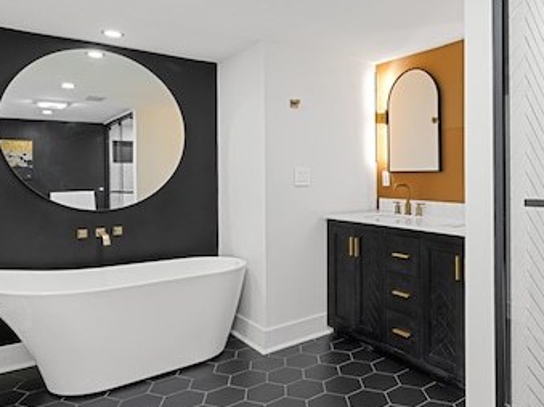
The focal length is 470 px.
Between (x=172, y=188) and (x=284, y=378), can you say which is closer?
(x=284, y=378)

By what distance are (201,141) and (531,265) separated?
3.07 metres

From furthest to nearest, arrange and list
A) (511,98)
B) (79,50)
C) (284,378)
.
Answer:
(79,50) > (284,378) > (511,98)

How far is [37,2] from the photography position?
3.03m

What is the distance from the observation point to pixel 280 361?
3.38 metres

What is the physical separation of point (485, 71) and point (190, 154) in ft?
9.48

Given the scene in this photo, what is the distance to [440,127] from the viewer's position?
3509 millimetres

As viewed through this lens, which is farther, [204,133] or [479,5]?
[204,133]

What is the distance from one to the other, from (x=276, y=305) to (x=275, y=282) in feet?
0.56

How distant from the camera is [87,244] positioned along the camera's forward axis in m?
3.95

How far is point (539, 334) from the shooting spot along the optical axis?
1865mm

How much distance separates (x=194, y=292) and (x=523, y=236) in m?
2.20

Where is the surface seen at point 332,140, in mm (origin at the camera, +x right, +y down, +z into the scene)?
(526, -537, 3893)

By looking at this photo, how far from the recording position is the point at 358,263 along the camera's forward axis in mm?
3464

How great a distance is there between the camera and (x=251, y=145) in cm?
378

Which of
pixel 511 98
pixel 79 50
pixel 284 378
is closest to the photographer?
pixel 511 98

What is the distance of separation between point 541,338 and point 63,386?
2.70 metres

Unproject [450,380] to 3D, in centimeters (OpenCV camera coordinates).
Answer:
(108, 107, 273)

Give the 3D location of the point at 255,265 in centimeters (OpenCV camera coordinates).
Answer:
(-9, 47, 374)

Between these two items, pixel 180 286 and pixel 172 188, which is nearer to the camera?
pixel 180 286

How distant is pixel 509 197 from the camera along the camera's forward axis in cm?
181

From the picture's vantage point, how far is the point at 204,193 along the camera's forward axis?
14.1 feet

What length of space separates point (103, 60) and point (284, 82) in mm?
1418
